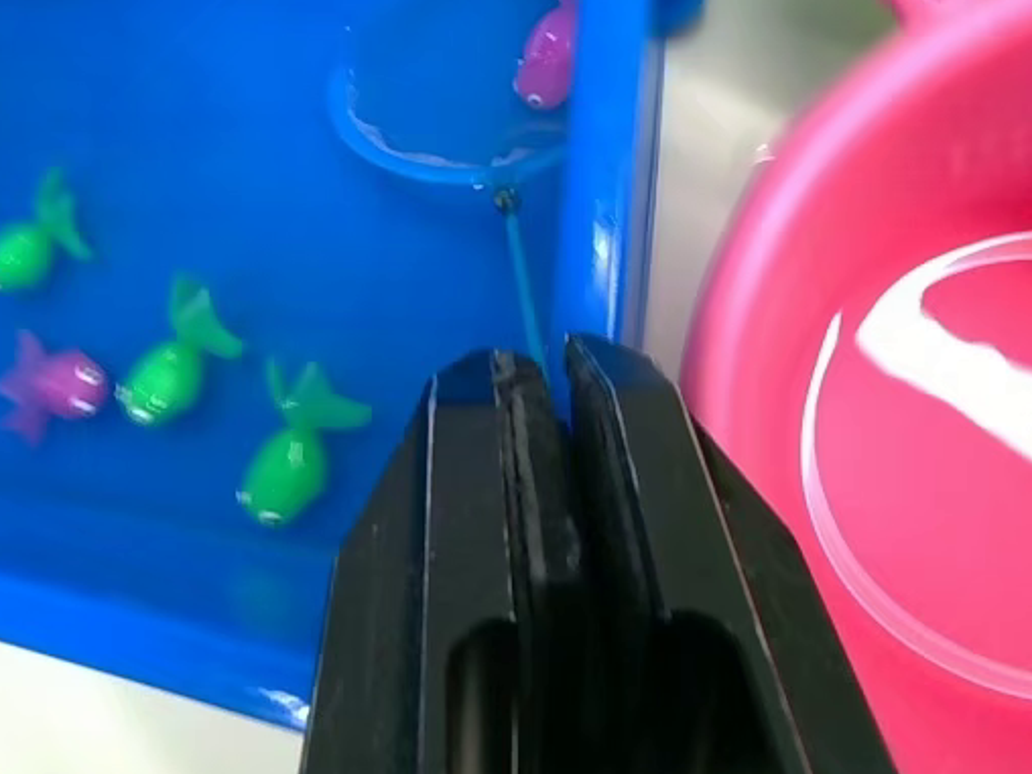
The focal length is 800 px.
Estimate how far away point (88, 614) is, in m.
0.105
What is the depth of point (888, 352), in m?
0.155
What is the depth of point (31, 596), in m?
0.108
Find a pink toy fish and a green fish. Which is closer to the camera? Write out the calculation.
Pink toy fish: pixel (66, 384), depth: about 19.2 cm
Green fish: pixel (287, 472), depth: about 16.2 cm
Depths: 16.2 < 19.2
Answer: green fish
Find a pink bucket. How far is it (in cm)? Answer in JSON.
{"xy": [919, 354], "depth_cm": 15.3}
